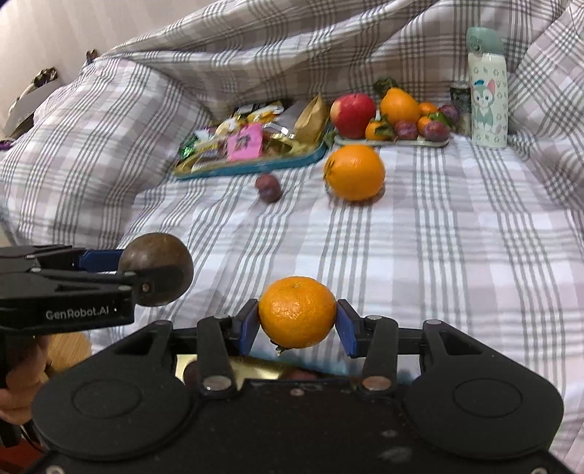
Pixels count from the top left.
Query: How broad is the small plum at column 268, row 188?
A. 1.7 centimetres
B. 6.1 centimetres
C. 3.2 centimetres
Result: C
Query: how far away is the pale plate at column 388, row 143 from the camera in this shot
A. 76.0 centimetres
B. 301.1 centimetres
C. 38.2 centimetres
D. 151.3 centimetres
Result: C
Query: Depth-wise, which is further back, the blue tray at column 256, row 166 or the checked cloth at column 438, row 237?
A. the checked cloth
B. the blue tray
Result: B
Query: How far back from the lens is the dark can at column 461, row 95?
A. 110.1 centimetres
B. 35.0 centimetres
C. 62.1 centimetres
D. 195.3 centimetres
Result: B
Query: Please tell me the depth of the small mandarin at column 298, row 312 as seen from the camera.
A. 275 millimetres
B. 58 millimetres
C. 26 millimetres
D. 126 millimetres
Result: D
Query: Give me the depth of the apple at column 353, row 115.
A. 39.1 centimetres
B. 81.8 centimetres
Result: A
